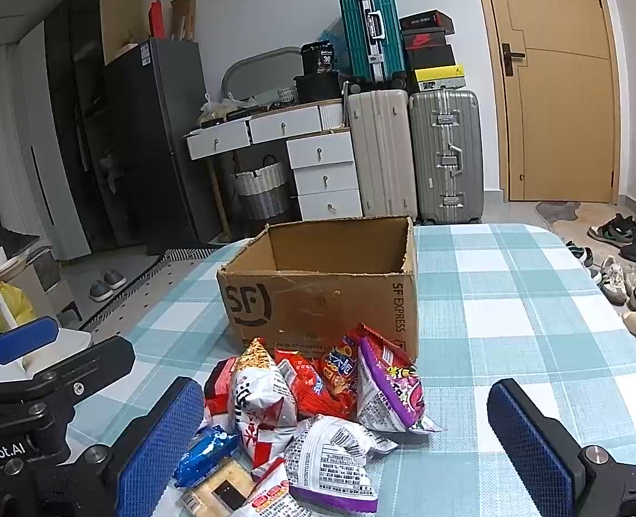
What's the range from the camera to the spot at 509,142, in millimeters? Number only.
1985

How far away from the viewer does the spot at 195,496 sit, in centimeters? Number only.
21.6

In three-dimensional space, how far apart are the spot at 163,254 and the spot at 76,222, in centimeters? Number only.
111.1

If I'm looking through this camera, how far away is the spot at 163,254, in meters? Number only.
2.321

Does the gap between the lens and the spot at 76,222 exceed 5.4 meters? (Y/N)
N

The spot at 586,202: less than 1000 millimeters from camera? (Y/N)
N

